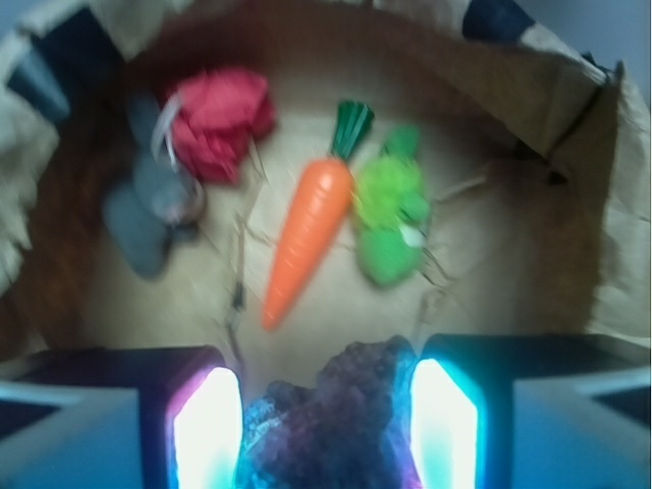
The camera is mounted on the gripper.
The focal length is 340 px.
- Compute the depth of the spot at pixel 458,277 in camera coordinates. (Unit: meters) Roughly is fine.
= 0.19
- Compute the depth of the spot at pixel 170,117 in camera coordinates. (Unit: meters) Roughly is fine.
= 0.15
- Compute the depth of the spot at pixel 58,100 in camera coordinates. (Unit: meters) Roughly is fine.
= 0.11
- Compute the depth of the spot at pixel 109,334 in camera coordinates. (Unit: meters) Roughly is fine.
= 0.20
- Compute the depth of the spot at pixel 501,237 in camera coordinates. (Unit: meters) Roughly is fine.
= 0.19
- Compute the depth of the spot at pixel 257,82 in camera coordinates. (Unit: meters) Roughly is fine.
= 0.16
